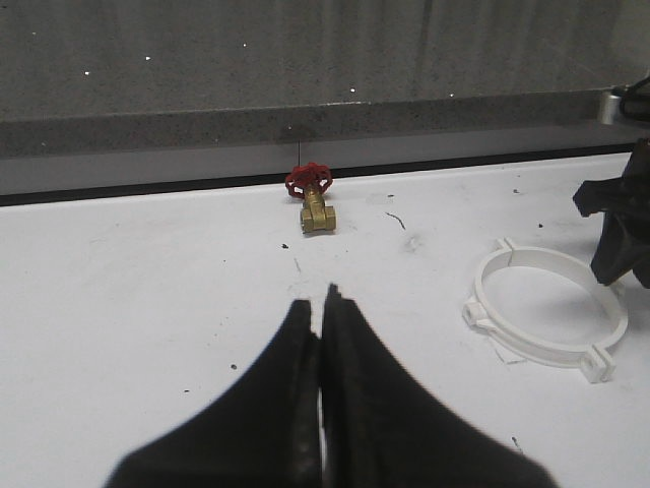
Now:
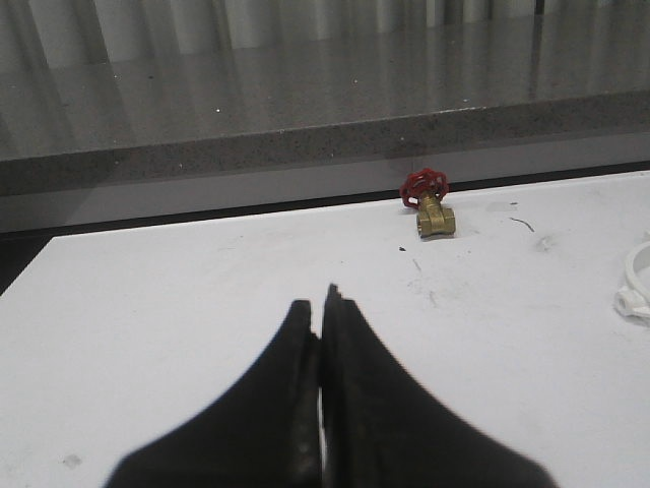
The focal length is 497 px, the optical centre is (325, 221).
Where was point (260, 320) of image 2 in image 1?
[137, 332]
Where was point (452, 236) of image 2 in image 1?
[332, 232]
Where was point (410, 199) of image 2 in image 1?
[295, 189]
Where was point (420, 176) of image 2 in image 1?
[306, 170]
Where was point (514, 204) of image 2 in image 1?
[391, 197]
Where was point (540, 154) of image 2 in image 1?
[418, 146]
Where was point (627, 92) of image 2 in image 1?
[497, 96]
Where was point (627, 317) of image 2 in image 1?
[471, 326]
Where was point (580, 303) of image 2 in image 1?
[435, 310]
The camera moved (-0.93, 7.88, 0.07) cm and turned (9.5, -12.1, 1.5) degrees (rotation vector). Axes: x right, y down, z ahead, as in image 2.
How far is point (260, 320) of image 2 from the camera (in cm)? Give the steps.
Match in image 1: (137, 332)
Lens distortion: small
Without the rotation = (137, 332) rotated by (-9.5, 12.1, -1.5) degrees = (247, 418)
Parallax in y = 418 - 320 = 98 px
Pixels from centre = 418 - 221 = 197 px
Depth = (focal length * move down - pixels from centre * move ahead) / parallax = (497 * 7.88 - 197 * 0.07) / 98 = (3916.36 - 13.79) / 98 = 3902.57 / 98 = 39.8 cm
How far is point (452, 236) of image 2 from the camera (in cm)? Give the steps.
Match in image 1: (332, 232)
Lens distortion: small
Without the rotation = (332, 232) rotated by (-9.5, 12.1, -1.5) degrees = (442, 316)
Parallax in y = 316 - 236 = 80 px
Pixels from centre = 316 - 221 = 95 px
Depth = (focal length * move down - pixels from centre * move ahead) / parallax = (497 * 7.88 - 95 * 0.07) / 80 = (3916.36 - 6.65) / 80 = 3909.71 / 80 = 48.9 cm
